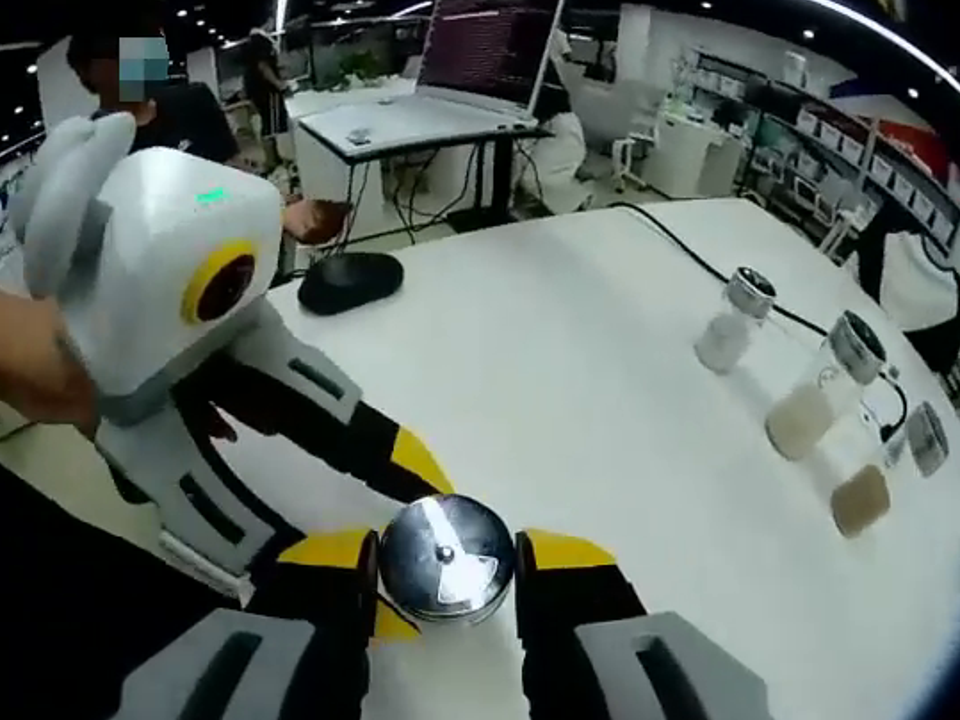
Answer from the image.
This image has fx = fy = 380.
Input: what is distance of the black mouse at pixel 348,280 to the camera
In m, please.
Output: Close to 0.321 m.
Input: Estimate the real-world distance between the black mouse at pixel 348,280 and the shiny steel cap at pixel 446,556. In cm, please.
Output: Roughly 26.9 cm.
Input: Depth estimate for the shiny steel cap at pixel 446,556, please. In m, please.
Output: It's about 0.106 m away.
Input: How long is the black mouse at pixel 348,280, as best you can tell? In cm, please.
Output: It measures roughly 10.0 cm.
